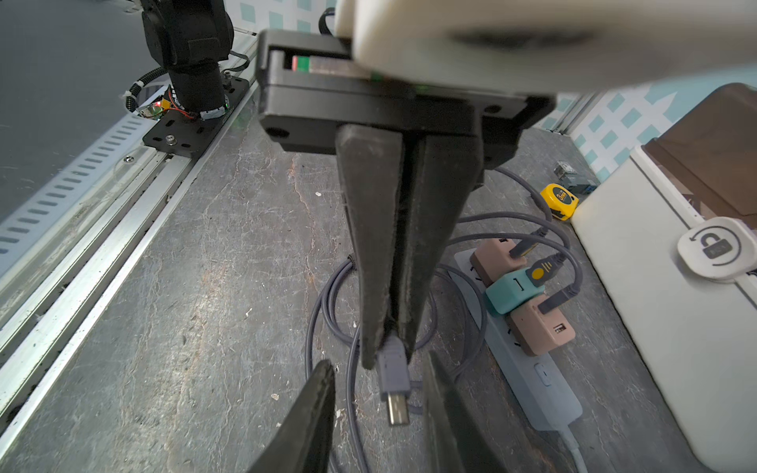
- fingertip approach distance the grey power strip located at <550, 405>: 8.7 centimeters
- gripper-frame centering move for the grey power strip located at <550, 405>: right by 15.9 centimeters, then down by 15.2 centimeters
